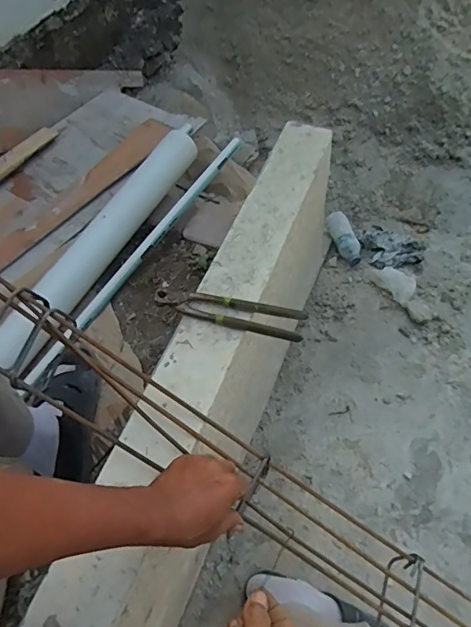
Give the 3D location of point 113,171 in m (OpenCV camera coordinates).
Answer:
(-0.299, -0.349, 1.148)

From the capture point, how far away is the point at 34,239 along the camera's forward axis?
106.4cm

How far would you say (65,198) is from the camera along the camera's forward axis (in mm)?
1113

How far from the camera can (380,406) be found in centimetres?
103.9

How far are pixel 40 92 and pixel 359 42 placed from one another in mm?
982

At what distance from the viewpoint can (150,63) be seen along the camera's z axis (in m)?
1.54

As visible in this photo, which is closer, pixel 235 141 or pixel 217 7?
pixel 235 141

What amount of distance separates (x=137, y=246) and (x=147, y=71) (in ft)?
2.71

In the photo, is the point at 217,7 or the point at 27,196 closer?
the point at 27,196

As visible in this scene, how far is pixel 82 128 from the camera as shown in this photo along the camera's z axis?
1.24m

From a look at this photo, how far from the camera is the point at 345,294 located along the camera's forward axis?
119.1 centimetres

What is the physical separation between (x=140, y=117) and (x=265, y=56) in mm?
528

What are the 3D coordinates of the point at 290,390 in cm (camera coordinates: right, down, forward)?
(12.4, 17.6, 106.5)

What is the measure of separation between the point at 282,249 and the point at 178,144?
0.52 m

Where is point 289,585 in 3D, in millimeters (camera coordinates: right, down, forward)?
(90, 456, 787)

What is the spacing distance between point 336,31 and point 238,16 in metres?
0.32

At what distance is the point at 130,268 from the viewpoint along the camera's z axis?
1.01 metres

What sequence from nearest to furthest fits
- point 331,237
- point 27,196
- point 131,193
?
point 131,193 < point 27,196 < point 331,237

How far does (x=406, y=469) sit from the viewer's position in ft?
3.17

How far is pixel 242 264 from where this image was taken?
725mm

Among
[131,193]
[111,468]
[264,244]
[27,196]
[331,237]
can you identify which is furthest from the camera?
[331,237]

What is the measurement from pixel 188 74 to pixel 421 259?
0.97 m

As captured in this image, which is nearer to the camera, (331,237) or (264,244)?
(264,244)
